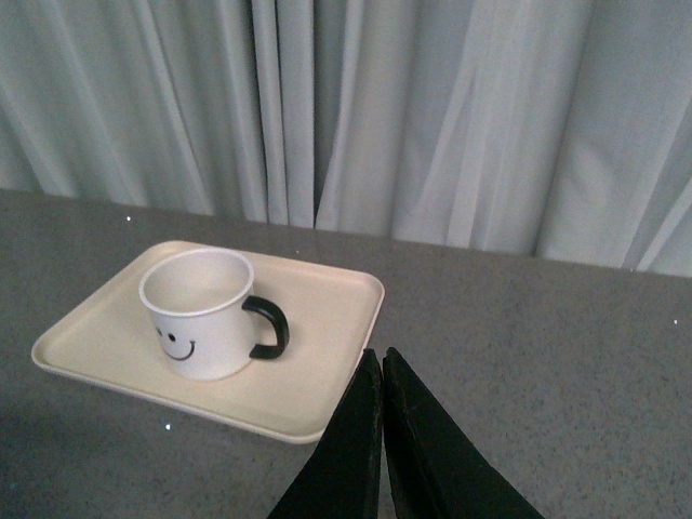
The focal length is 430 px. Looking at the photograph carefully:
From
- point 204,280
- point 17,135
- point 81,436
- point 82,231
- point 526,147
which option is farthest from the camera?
point 17,135

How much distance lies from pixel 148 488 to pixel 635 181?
0.534 metres

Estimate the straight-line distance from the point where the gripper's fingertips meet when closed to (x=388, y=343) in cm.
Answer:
33.3

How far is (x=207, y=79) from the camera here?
1.789 ft

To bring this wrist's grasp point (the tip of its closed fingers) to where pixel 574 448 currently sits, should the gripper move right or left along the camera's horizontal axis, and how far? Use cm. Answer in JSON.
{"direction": "right", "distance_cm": 16.8}

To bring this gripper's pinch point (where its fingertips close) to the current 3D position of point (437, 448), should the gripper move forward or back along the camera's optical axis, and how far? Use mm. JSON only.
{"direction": "back", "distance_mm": 32}

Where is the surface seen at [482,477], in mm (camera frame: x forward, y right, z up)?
(63, 20, -31)

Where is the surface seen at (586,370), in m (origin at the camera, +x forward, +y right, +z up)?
(0.396, 0.222, -0.098)

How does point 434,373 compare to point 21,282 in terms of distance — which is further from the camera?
point 21,282

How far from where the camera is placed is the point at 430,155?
19.93 inches

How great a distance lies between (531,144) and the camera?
1.634ft

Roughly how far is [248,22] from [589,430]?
1.728ft

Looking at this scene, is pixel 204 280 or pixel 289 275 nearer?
pixel 204 280

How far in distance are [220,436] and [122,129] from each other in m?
0.486

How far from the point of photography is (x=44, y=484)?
0.305m

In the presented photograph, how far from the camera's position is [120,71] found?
569mm

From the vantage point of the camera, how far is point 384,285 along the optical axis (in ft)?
1.673

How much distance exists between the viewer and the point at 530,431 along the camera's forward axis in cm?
34.0

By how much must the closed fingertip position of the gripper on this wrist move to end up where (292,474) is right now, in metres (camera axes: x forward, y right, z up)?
(0.212, -0.047, -0.130)

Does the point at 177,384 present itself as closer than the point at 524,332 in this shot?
Yes

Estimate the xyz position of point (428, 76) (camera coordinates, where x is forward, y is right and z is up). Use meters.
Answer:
(0.464, 0.089, 0.204)

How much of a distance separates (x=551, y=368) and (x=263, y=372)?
0.878 feet

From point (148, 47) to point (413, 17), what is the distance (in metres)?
0.318

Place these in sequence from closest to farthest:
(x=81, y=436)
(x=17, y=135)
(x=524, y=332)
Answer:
1. (x=81, y=436)
2. (x=524, y=332)
3. (x=17, y=135)

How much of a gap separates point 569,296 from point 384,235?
0.809 feet

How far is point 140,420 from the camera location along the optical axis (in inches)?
13.83

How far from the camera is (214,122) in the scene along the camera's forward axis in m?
0.578
